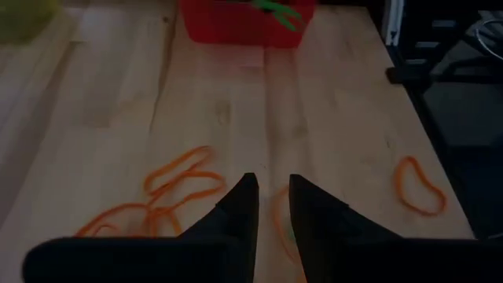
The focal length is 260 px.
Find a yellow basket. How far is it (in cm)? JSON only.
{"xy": [27, 15], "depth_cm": 34.3}
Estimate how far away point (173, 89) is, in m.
0.325
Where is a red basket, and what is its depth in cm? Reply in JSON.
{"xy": [222, 22], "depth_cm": 34.3}
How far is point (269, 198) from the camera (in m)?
0.256
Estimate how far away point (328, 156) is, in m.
0.285
